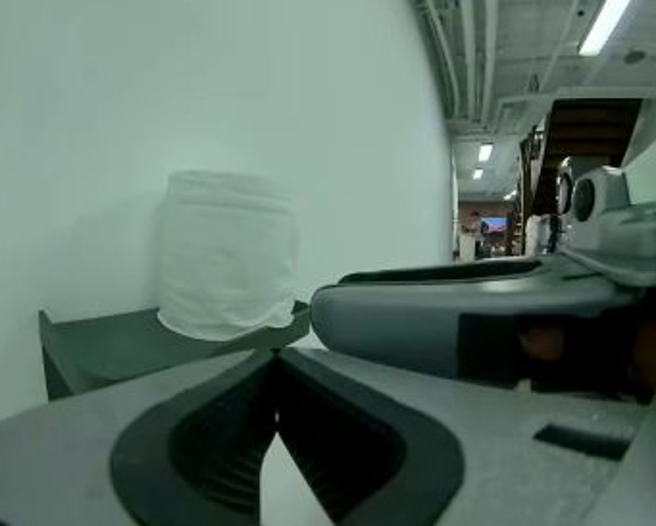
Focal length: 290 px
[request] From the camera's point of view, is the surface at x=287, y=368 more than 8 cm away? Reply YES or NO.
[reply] YES
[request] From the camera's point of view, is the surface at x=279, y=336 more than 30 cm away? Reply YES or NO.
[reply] NO
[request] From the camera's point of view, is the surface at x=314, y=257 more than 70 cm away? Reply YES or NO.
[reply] NO
